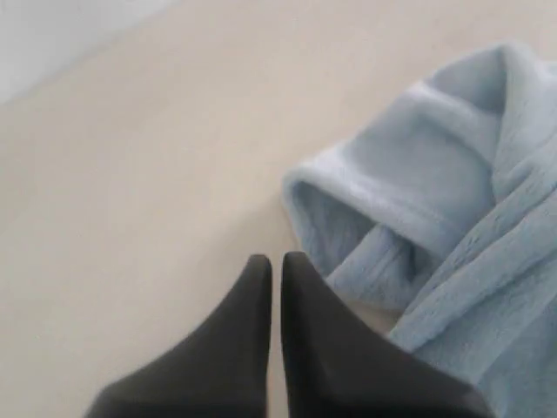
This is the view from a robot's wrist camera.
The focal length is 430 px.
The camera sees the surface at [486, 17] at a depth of 42.6 cm.
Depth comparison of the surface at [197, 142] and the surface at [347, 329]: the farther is the surface at [197, 142].
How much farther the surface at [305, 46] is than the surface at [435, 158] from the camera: 12.3 cm.
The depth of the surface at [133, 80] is 43.0 cm.
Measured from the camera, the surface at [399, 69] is 40.3 cm away.
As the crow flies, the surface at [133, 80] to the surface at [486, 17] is 35.5 cm.
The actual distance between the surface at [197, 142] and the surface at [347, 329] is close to 32.5 cm.
